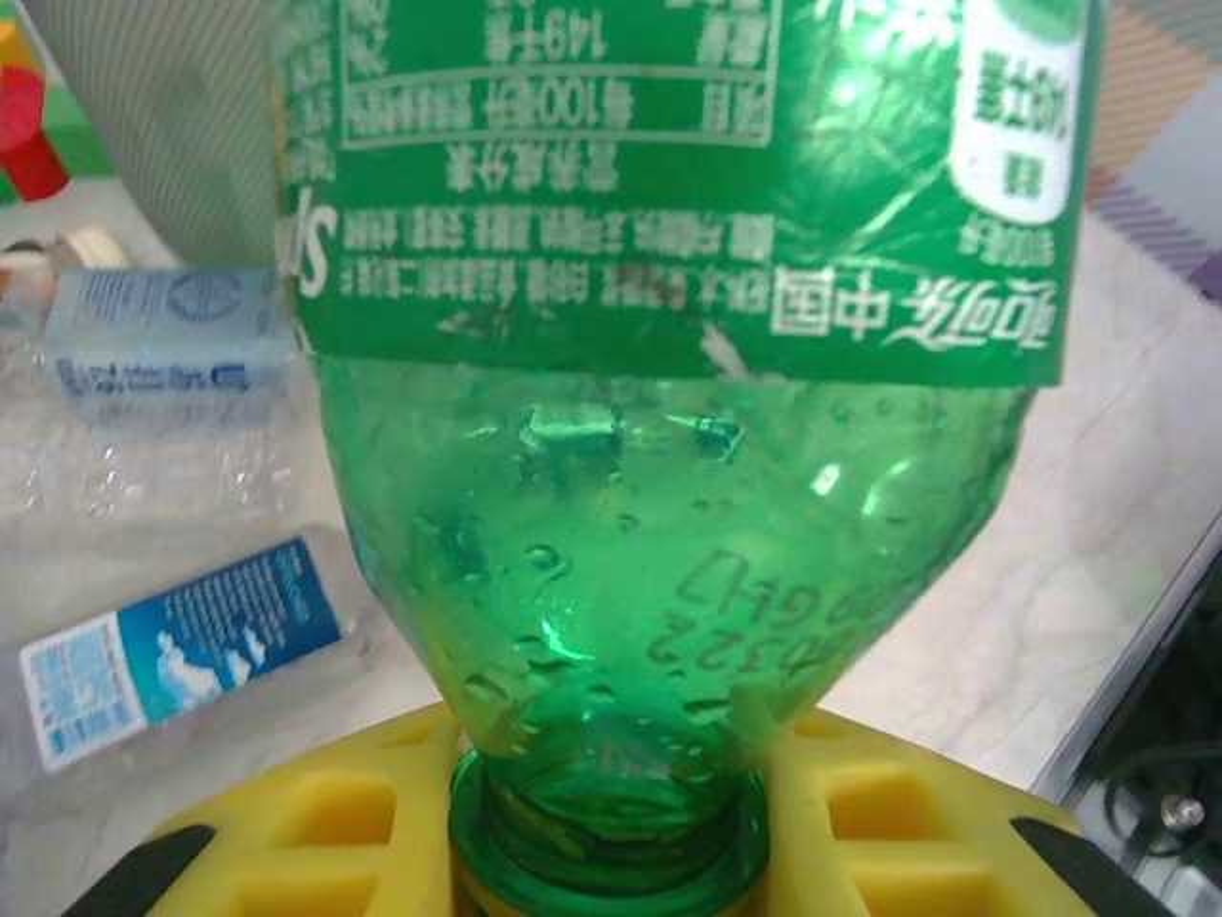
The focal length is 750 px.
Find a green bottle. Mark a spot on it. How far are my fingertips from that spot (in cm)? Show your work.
Where the fingertips would meet: at (606, 744), depth ~ 9.3 cm
Green bottle: at (680, 291), depth ~ 5.0 cm
Forward = object depth - fingertip depth = 5.0 - 9.3 = -4.3 cm
Right of the fingertips ~ 0.5 cm
Down from the fingertips ~ -4.7 cm
Distance = sqrt(forward**2 + right**2 + down**2) = sqrt((-4.3)**2 + 0.5**2 + (-4.7)**2) = 6.4 cm
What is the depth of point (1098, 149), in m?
0.56
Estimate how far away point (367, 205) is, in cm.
5.6
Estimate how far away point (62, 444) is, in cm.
26.6
